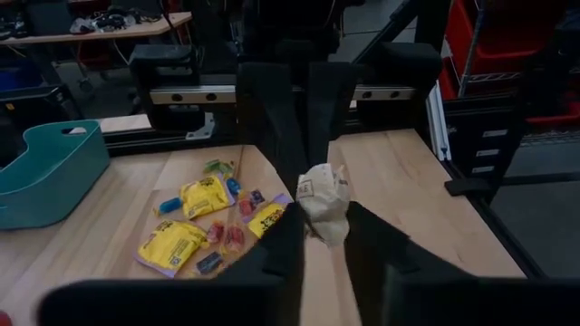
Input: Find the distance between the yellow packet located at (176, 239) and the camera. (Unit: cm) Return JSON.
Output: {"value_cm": 37.5}
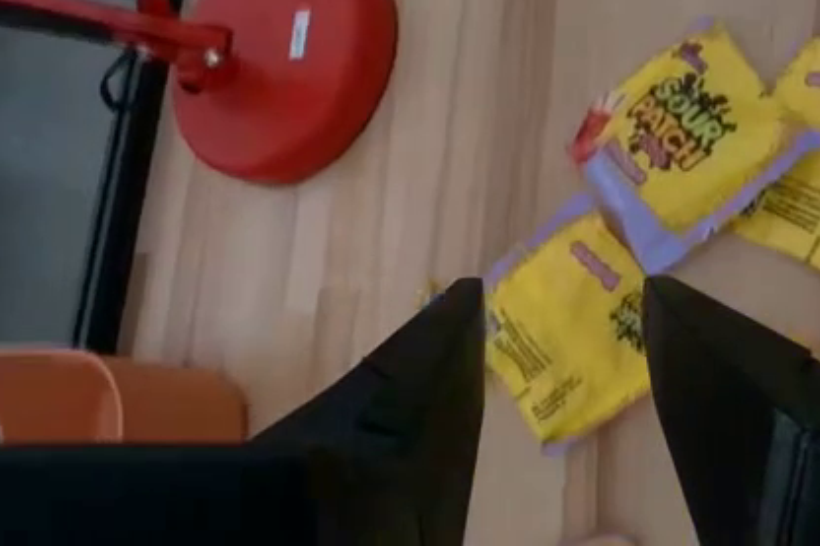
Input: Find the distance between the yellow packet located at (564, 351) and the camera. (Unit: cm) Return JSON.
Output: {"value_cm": 25.0}
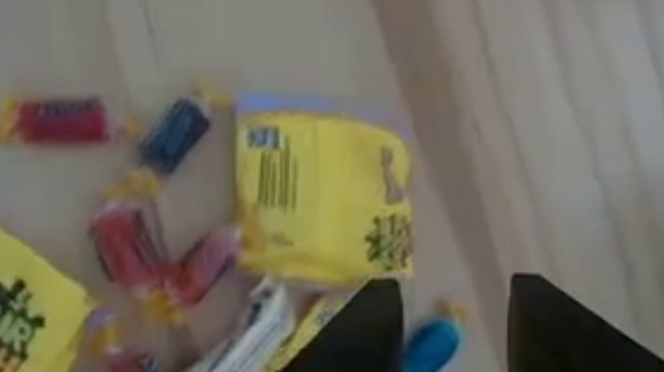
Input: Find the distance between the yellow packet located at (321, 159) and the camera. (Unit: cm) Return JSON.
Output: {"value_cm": 31.3}
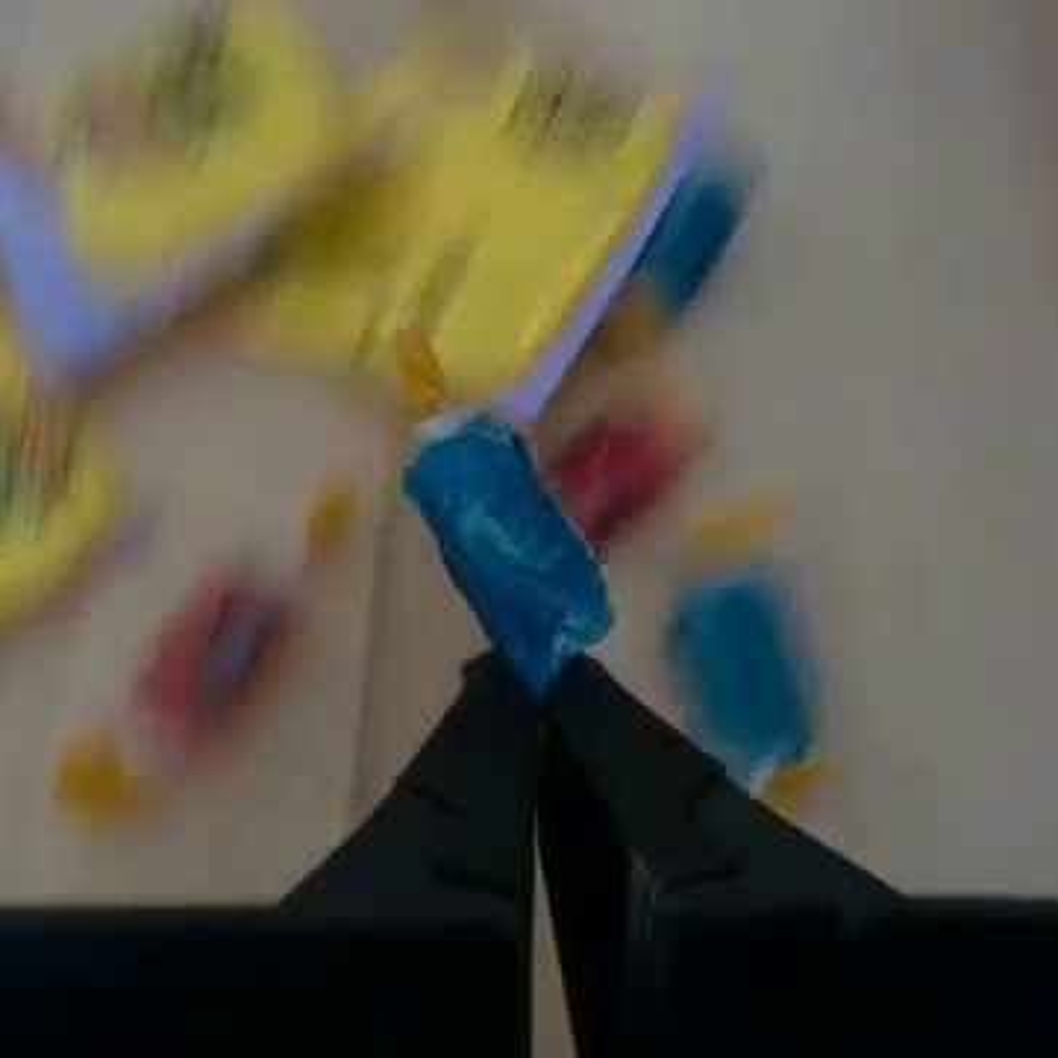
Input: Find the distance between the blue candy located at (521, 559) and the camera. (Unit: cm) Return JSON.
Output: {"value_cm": 10.2}
